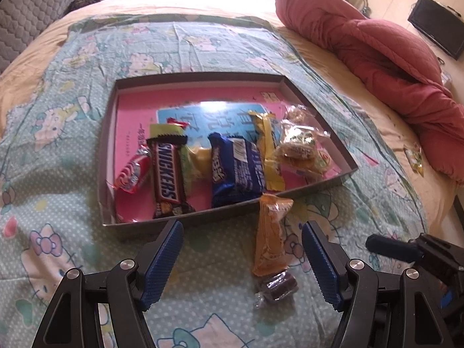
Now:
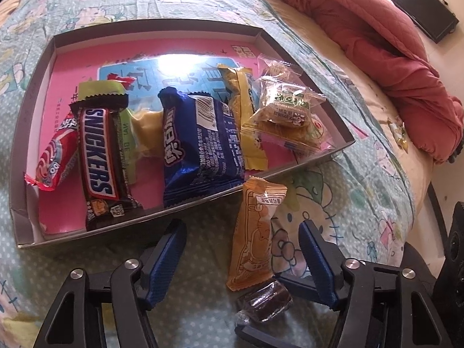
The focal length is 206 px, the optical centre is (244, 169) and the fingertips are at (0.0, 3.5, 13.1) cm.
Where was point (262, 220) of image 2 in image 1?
[273, 222]
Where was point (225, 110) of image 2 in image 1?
[253, 148]
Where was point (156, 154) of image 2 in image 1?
[206, 176]
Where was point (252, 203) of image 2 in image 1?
[266, 210]
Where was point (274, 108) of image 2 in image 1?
[288, 146]
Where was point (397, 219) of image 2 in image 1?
[403, 235]
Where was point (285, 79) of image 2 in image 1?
[301, 121]
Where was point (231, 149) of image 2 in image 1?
[256, 174]
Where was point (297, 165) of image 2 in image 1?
[304, 186]
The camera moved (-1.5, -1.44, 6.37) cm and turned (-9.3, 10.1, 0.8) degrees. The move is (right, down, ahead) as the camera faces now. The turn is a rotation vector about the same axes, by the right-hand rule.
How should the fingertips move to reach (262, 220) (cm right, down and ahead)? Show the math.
Same point in image 1: (273, 222)
Lens distortion: small
Corrected for the turn = (273, 222) rotated by (9.3, -10.1, -0.8) degrees = (237, 187)
Parallax in y = 187 - 220 = -33 px
Pixels from centre = 187 - 169 = 18 px
Depth = (focal length × move down - pixels from centre × move ahead) / parallax = (206 × (-1.44) - 18 × 6.37) / (-33) = (-296.64 - 114.66) / (-33) = -411.3 / (-33) = 12.5 cm
Right of the camera = (x - centre x) × depth / focal length = (262 - 244) × 12.5 / 206 = 1.1 cm
Down from the camera = (y - centre y) × depth / focal length = (220 - 169) × 12.5 / 206 = 3.1 cm
From the fingertips = (right, down, depth) - fingertips = (1.1, 3.1, 12.5) - (0.0, 3.5, 13.1) = (1.1, -0.4, -0.6) cm
Is that point where the fingertips would close? yes
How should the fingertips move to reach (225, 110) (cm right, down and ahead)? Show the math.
Same point in image 1: (253, 148)
Lens distortion: small
Corrected for the turn = (253, 148) rotated by (9.3, -10.1, -0.8) degrees = (216, 113)
Parallax in x = 216 - 225 = -9 px, too small to triangulate
Depth by eye ≈ 14.4 cm
Right of the camera ≈ -1.4 cm
Down from the camera ≈ -4.3 cm
From the fingertips = (right, down, depth) - fingertips = (-1.4, -4.3, 14.4) - (0.0, 3.5, 13.1) = (-1.4, -7.8, 1.3) cm
Is that point where the fingertips would close? no
